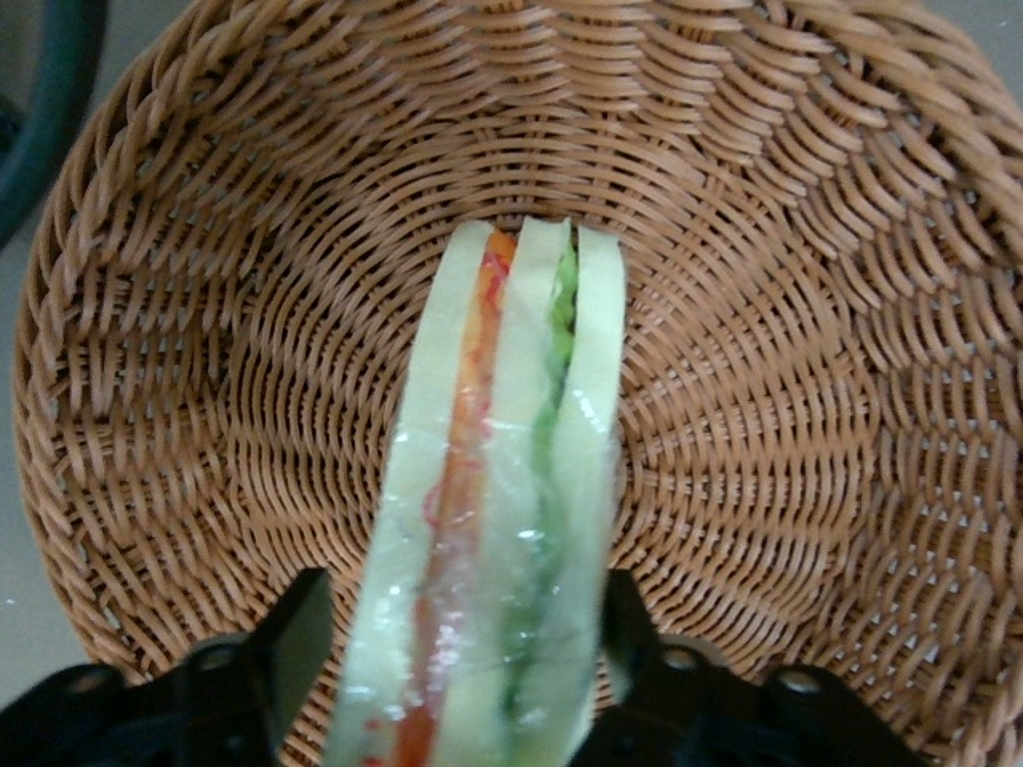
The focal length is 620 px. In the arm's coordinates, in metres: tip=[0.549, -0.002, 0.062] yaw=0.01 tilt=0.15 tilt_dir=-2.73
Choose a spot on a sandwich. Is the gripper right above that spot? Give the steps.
Sandwich: at (512, 481)
Where the gripper would land: (469, 590)
Offset right in the image ≈ 0.014 m
Offset up in the image ≈ 0.038 m
Image right, in the arm's axes = (cos(yaw), sin(yaw)) = (cos(0.01), sin(0.01)) = (1.000, 0.010)
Image up, in the arm's axes = (-sin(yaw), cos(yaw)) = (-0.010, 1.000)
Move = offset right * image right + offset up * image up = 0.014 * (1.000, 0.010) + 0.038 * (-0.010, 1.000) = (0.014, 0.038) m
Goal = tip + move = (0.549, -0.002) + (0.014, 0.038) = (0.563, 0.036) m
Length of the move = sqrt(0.014^2 + 0.038^2) = 0.040 m
Lined up (within 0.02 m)? 0.040 >= 0.02, so no
